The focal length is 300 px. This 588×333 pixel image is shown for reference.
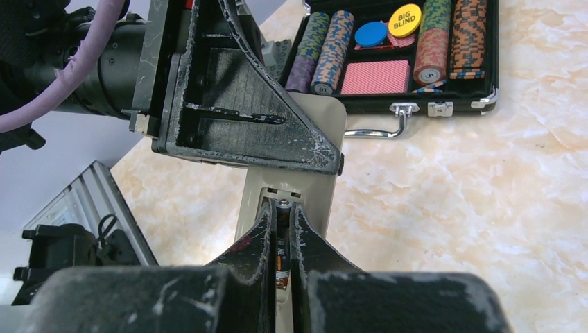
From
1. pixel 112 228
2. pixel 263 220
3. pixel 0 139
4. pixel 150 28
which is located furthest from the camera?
pixel 112 228

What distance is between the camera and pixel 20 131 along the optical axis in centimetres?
18.1

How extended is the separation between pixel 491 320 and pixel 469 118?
40.6cm

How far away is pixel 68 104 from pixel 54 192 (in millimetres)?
559

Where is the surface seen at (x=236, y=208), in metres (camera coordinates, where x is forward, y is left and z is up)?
(0.442, 0.085, -0.059)

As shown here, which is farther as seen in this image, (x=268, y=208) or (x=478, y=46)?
(x=478, y=46)

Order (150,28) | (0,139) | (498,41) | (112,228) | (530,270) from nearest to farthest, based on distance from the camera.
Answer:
(150,28) → (0,139) → (530,270) → (498,41) → (112,228)

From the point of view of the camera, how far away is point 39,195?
592 mm

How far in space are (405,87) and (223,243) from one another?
33.4 centimetres

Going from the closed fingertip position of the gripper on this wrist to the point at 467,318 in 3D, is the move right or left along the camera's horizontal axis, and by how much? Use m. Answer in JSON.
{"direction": "right", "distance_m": 0.022}

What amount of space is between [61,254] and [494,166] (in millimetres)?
502

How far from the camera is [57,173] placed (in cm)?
59.3

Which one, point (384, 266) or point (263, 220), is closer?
point (263, 220)

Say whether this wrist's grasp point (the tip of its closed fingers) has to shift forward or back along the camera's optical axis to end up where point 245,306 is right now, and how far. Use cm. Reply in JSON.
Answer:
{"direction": "back", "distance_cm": 10.3}

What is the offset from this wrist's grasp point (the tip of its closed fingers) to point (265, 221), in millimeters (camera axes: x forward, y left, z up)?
(-33, 7, 0)

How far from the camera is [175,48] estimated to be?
6.06 inches

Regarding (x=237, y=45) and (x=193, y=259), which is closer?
(x=237, y=45)

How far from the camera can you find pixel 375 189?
1.239ft

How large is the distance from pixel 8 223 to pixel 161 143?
0.673 m

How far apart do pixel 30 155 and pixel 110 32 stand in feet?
1.944

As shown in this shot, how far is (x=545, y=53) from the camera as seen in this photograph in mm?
379

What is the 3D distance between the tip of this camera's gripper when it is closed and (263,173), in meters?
0.024

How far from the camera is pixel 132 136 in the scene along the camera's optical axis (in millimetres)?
645

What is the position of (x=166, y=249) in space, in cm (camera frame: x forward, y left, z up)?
(45.3, 19.3, -12.3)

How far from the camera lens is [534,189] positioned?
0.313 metres

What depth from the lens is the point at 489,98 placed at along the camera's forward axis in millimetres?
341

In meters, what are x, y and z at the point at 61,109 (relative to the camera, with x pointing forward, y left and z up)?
(0.192, 0.151, 0.038)
